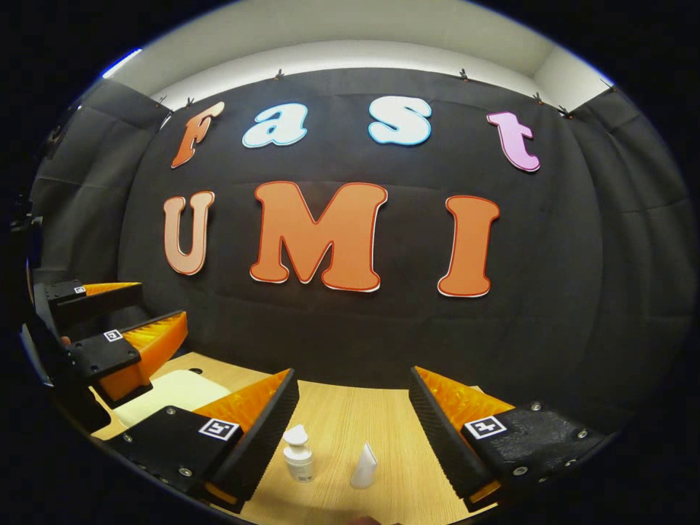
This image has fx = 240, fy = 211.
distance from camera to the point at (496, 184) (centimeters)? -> 53.9
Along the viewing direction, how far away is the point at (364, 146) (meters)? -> 0.581
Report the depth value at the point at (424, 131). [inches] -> 22.2
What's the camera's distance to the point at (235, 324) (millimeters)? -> 633
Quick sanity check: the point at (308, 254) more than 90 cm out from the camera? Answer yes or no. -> No
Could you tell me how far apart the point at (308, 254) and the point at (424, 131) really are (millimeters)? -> 525
